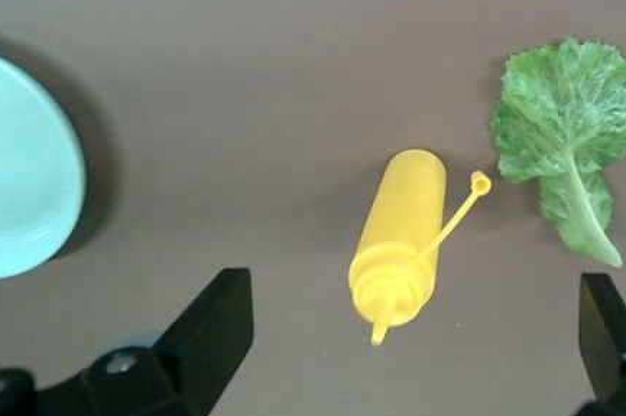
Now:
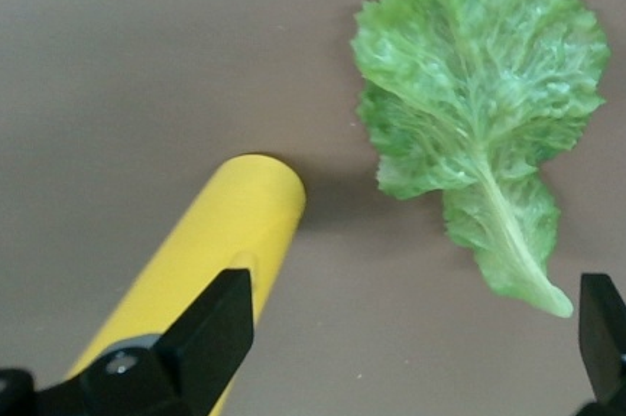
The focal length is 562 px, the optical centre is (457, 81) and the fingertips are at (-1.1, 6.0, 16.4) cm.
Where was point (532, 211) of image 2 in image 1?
[597, 196]
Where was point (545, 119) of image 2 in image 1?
[610, 134]
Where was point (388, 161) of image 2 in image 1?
[505, 158]
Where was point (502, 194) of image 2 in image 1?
[581, 181]
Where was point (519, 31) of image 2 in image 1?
[597, 78]
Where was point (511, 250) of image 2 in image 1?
[585, 218]
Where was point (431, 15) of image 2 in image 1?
[543, 66]
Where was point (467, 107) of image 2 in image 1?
[564, 123]
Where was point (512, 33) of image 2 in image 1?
[593, 80]
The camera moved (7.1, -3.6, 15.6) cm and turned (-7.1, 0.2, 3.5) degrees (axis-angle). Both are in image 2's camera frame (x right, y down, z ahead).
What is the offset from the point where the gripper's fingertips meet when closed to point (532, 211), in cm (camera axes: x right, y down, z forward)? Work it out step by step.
Same point in image 1: (597, 196)
Lens distortion: small
Corrected for the turn = (597, 196) rotated by (7.1, -0.2, -3.5) degrees = (597, 116)
Disparity in y = 116 - 211 = -95 px
Pixels from centre = 116 - 81 = 35 px
Depth = (focal length × move down - pixels from centre × move ahead) / disparity = (562 × (-3.6) - 35 × 15.6) / (-95) = (-2023.2 - 546) / (-95) = -2569.2 / (-95) = 27.0 cm
Right of the camera = (x - centre x) × depth / focal length = (532 - 457) × 27.0 / 562 = 3.6 cm
Down from the camera = (y - centre y) × depth / focal length = (211 - 81) × 27.0 / 562 = 6.2 cm
From the fingertips = (right, down, depth) - fingertips = (3.6, 6.2, 27.0) - (-1.1, 6.0, 16.4) = (4.7, 0.2, 10.6) cm
Between the fingers? no
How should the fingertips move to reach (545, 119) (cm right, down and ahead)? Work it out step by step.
Same point in image 1: (610, 134)
Lens distortion: small
Corrected for the turn = (610, 134) rotated by (7.1, -0.2, -3.5) degrees = (608, 55)
Disparity in y = 55 - 119 = -64 px
Pixels from centre = 55 - 81 = -26 px
Depth = (focal length × move down - pixels from centre × move ahead) / disparity = (562 × (-3.6) - (-26) × 15.6) / (-64) = (-2023.2 - (-405.6)) / (-64) = -1617.6 / (-64) = 25.3 cm
Right of the camera = (x - centre x) × depth / focal length = (545 - 457) × 25.3 / 562 = 4.0 cm
Down from the camera = (y - centre y) × depth / focal length = (119 - 81) × 25.3 / 562 = 1.7 cm
From the fingertips = (right, down, depth) - fingertips = (4.0, 1.7, 25.3) - (-1.1, 6.0, 16.4) = (5.1, -4.3, 8.9) cm
Between the fingers? no
